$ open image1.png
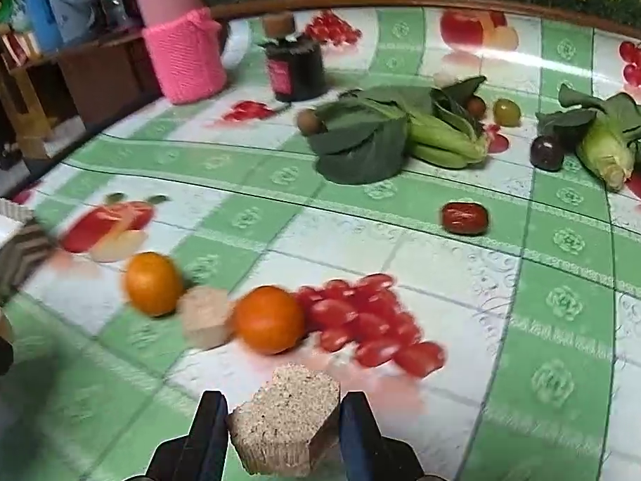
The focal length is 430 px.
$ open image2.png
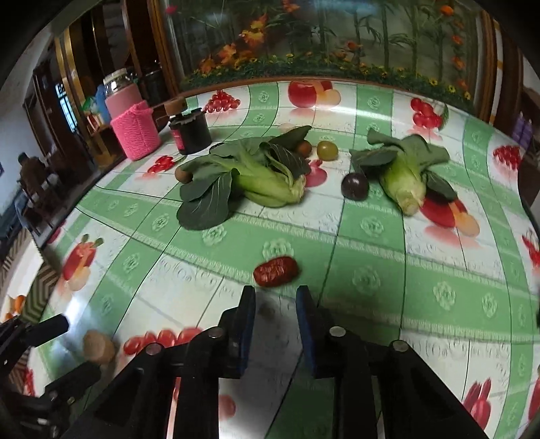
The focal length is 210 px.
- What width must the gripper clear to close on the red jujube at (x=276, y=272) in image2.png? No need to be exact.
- 2 cm
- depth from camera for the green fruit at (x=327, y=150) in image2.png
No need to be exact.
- 22 cm
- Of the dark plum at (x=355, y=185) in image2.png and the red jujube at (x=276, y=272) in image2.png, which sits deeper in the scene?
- the dark plum
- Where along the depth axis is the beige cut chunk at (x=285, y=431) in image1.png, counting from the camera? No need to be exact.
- 11 cm
